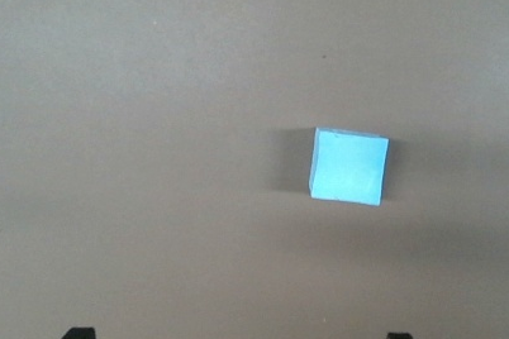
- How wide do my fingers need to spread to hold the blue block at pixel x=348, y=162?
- 2.5 inches.
